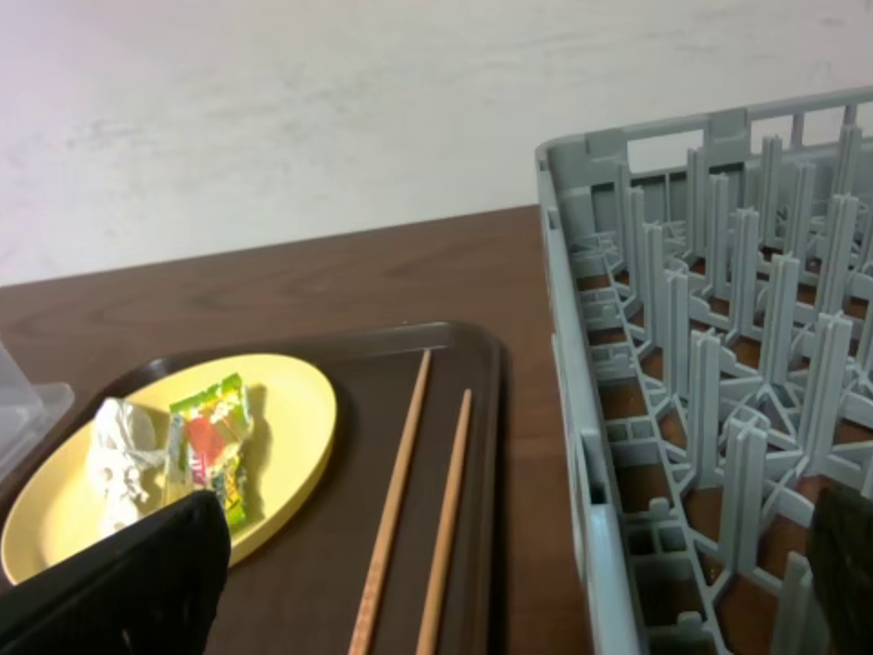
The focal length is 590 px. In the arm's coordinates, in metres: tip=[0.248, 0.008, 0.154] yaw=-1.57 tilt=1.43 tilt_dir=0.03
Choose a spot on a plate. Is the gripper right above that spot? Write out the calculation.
Plate: pixel (51, 524)
Where the gripper would land: below the picture
Offset right in the picture ≈ -0.291 m
Offset up in the picture ≈ 0.154 m
Picture right, in the arm's axes = (cos(yaw), sin(yaw)) = (cos(-1.57), sin(-1.57)) = (0.001, -1.000)
Picture up, in the arm's axes = (-sin(yaw), cos(yaw)) = (1.000, 0.001)
Move = offset right × picture right + offset up × picture up = -0.291 × (0.001, -1.000) + 0.154 × (1.000, 0.001) = (0.154, 0.291) m
Goal = tip + move = (0.248, 0.008) + (0.154, 0.291) = (0.402, 0.299) m
Distance to move = √(0.154² + 0.291²) = 0.329 m
Lined up (within 0.02 m)? 0.329 ≥ 0.02, so no
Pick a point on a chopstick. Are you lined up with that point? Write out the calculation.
Chopstick: pixel (379, 561)
Where the gripper would land: below the picture
Offset right in the picture ≈ -0.091 m
Offset up in the picture ≈ 0.112 m
Picture right, in the arm's axes = (cos(yaw), sin(yaw)) = (cos(-1.57), sin(-1.57)) = (0.001, -1.000)
Picture up, in the arm's axes = (-sin(yaw), cos(yaw)) = (1.000, 0.001)
Move = offset right × picture right + offset up × picture up = -0.091 × (0.001, -1.000) + 0.112 × (1.000, 0.001) = (0.112, 0.091) m
Goal = tip + move = (0.248, 0.008) + (0.112, 0.091) = (0.360, 0.099) m
Distance to move = √(0.112² + 0.091²) = 0.144 m
Lined up (within 0.02 m)? 0.144 ≥ 0.02, so no
